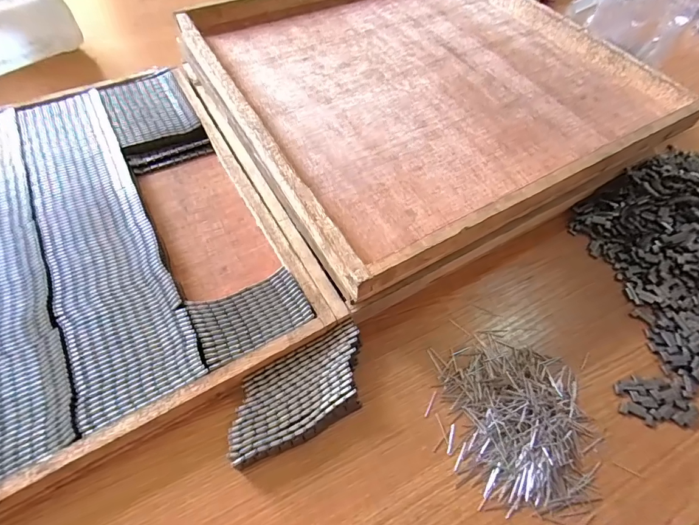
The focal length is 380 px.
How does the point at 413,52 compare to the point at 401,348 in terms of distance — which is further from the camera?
the point at 413,52

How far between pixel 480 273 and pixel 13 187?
0.437 m

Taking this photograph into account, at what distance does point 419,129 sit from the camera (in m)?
0.356

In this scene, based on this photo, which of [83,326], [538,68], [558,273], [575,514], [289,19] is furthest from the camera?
[289,19]

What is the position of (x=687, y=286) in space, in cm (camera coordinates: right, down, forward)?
(30.7, 2.2, 34.3)

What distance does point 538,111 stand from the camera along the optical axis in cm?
37.5

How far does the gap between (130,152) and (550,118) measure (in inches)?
16.69

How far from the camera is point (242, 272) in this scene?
1.102ft

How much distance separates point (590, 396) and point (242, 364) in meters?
0.263

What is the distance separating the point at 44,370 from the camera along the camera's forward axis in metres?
0.266

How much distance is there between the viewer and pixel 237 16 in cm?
44.4

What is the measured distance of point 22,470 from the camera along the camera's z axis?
23.5 centimetres

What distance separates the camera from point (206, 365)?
10.69 inches

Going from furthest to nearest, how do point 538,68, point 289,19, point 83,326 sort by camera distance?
point 289,19
point 538,68
point 83,326

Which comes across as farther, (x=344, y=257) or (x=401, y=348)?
(x=401, y=348)

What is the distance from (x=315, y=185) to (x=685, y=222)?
345 millimetres

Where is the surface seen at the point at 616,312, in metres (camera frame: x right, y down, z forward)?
(0.235, 0.043, 0.333)

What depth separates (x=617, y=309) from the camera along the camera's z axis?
33.4 cm

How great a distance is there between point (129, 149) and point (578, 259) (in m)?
0.459

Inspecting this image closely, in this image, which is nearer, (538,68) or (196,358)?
(196,358)

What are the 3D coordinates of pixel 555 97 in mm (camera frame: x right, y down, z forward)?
(216, -173, 391)

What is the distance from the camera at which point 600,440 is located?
27.5cm

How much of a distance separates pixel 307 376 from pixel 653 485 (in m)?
0.247
